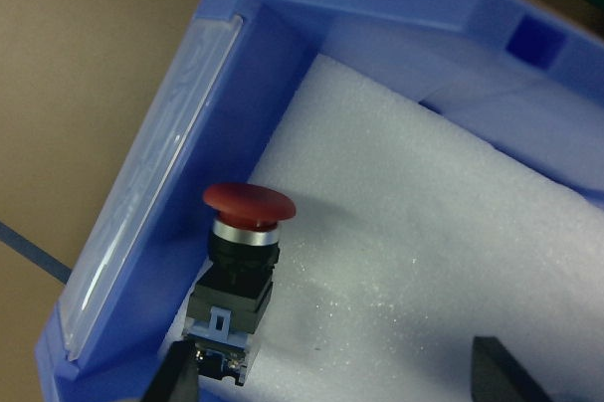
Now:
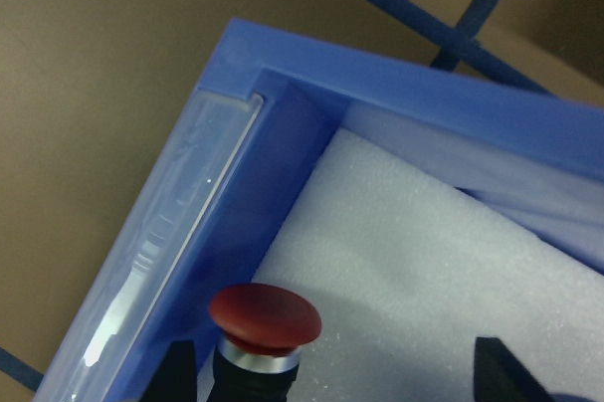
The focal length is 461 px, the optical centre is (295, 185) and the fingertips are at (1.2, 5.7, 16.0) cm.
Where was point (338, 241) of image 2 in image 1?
[317, 151]
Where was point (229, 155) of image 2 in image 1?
[215, 69]
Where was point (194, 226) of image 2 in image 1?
[189, 127]
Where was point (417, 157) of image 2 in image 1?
[385, 77]
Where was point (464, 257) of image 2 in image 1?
[426, 164]
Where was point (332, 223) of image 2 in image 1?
[312, 136]
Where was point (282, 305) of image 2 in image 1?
[263, 195]
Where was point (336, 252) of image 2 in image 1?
[315, 160]
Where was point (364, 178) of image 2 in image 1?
[339, 97]
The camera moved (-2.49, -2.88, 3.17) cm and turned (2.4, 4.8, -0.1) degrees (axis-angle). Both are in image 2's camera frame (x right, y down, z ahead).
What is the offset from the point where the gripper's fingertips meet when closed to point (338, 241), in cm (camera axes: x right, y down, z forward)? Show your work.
Same point in image 1: (317, 151)
Lens distortion: small
Without the rotation = (317, 151) rotated by (-2.4, -4.8, 0.1) degrees = (278, 170)
Parallax in y = 170 - 241 = -71 px
Pixels from centre = 170 - 185 = -15 px
Depth = (focal length × move down - pixels from centre × move ahead) / parallax = (461 × (-2.88) - (-15) × 3.17) / (-71) = (-1327.68 - (-47.55)) / (-71) = -1280.13 / (-71) = 18.0 cm
Right of the camera = (x - centre x) × depth / focal length = (338 - 295) × 18.0 / 461 = 1.7 cm
Down from the camera = (y - centre y) × depth / focal length = (241 - 185) × 18.0 / 461 = 2.2 cm
Offset = (right, down, depth) - fingertips = (1.7, 2.2, 18.0) - (1.2, 5.7, 16.0) = (0.5, -3.5, 2.0) cm
Between the fingers? no
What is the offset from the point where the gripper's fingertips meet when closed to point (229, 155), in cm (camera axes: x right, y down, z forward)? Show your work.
Same point in image 1: (215, 69)
Lens distortion: small
Without the rotation = (215, 69) rotated by (-2.4, -4.8, 0.1) degrees = (176, 87)
Parallax in y = 87 - 155 = -68 px
Pixels from centre = 87 - 185 = -98 px
Depth = (focal length × move down - pixels from centre × move ahead) / parallax = (461 × (-2.88) - (-98) × 3.17) / (-68) = (-1327.68 - (-310.66)) / (-68) = -1017.02 / (-68) = 15.0 cm
Right of the camera = (x - centre x) × depth / focal length = (229 - 295) × 15.0 / 461 = -2.1 cm
Down from the camera = (y - centre y) × depth / focal length = (155 - 185) × 15.0 / 461 = -1.0 cm
Offset = (right, down, depth) - fingertips = (-2.1, -1.0, 15.0) - (1.2, 5.7, 16.0) = (-3.3, -6.7, -1.0) cm
Between the fingers? no
